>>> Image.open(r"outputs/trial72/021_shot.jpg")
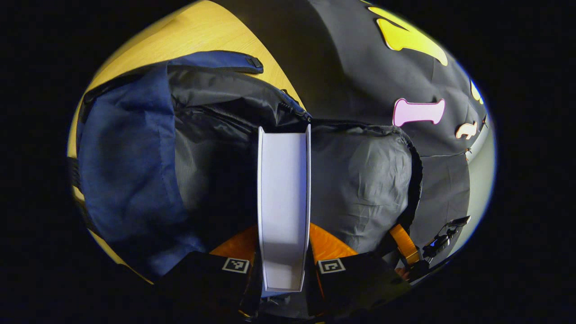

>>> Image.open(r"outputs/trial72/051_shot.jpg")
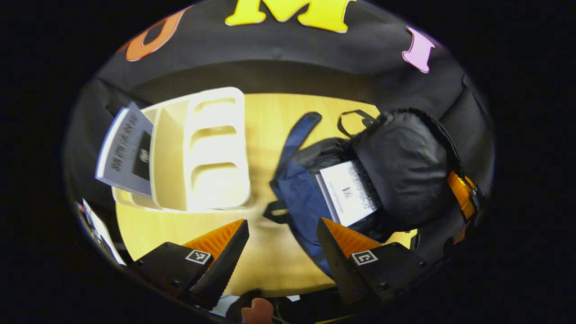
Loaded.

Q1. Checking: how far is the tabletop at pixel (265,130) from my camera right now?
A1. 410mm

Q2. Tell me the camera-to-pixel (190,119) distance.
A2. 192mm

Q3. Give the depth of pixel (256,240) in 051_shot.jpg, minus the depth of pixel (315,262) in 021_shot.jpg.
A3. 228mm

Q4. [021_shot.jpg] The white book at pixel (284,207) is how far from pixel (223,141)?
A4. 97mm

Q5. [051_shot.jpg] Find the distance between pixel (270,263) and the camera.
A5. 272mm

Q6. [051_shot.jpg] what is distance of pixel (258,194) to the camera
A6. 340mm

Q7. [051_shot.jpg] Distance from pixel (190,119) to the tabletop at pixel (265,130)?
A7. 242mm

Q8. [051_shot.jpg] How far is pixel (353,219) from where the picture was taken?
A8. 297mm

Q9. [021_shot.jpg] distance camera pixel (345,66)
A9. 291mm

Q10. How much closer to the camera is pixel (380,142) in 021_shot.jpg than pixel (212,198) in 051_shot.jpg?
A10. 33mm

